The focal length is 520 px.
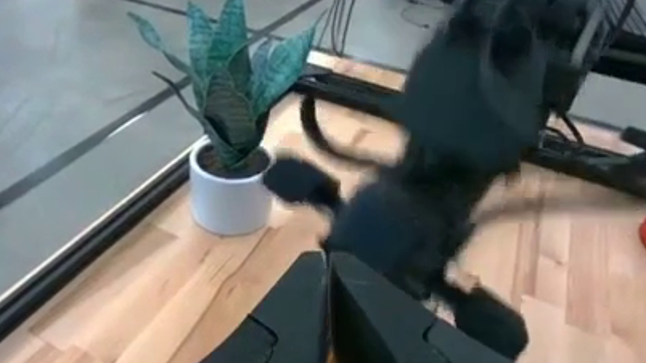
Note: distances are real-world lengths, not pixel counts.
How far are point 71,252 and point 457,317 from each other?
37.4cm

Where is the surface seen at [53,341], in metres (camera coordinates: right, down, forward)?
(-0.230, 0.137, 0.425)

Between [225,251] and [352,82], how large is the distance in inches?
16.61

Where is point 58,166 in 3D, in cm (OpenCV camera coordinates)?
(-109.7, -6.4, 207.0)

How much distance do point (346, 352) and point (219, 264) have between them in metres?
0.445

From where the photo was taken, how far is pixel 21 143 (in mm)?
2159

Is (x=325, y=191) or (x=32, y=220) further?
(x=32, y=220)

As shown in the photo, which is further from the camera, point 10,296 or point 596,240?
point 596,240

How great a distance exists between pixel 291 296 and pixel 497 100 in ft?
0.579

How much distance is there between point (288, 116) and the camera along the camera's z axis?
0.752 m

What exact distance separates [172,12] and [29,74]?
1108mm

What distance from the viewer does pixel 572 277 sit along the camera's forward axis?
552mm

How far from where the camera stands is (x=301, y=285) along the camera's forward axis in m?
0.087

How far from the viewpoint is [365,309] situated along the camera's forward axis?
79 mm

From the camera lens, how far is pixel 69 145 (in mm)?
2196

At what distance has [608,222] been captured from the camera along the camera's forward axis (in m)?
0.626

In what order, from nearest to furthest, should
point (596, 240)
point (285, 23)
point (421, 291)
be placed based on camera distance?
1. point (421, 291)
2. point (596, 240)
3. point (285, 23)

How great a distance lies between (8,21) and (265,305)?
3.706 metres

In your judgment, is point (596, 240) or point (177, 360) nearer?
point (177, 360)

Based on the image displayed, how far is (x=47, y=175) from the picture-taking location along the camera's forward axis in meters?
2.018

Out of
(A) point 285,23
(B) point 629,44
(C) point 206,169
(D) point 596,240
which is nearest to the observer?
(C) point 206,169

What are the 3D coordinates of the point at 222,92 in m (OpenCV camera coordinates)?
(-0.088, -0.078, 0.450)

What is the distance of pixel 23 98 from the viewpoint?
2443mm
